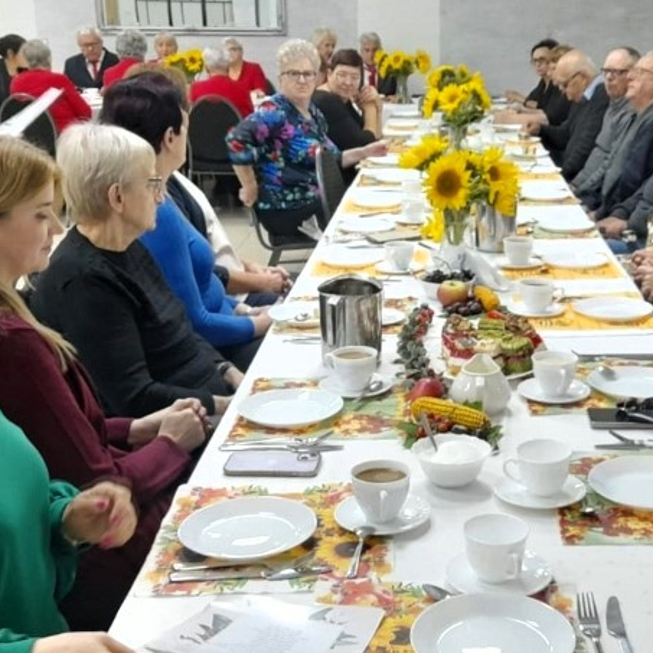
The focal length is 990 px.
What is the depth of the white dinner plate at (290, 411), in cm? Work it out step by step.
Endpoints: (236, 410), (344, 405)
Physical size ≈ 21.7 cm
Apparent size = √((344 - 236)² + (410 - 405)²) = 108 px
Depth = focal length × physical size / apparent size = 990 × 21.7 / 108 = 198.9 cm
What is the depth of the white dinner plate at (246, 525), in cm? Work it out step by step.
Endpoints: (177, 538), (318, 520)
Physical size ≈ 21.5 cm
Apparent size = √((318 - 177)² + (538 - 520)²) = 142 px
Depth = focal length × physical size / apparent size = 990 × 21.5 / 142 = 149.9 cm
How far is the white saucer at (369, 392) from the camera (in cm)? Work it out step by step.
Endpoints: (320, 388), (397, 383)
Physical size ≈ 16.7 cm
Apparent size = √((397 - 320)² + (388 - 383)²) = 77 px
Depth = focal length × physical size / apparent size = 990 × 16.7 / 77 = 214.7 cm
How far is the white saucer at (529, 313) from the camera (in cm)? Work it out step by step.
Endpoints: (507, 309), (566, 309)
Physical size ≈ 16.2 cm
Apparent size = 566 - 507 = 59 px
Depth = focal length × physical size / apparent size = 990 × 16.2 / 59 = 271.8 cm
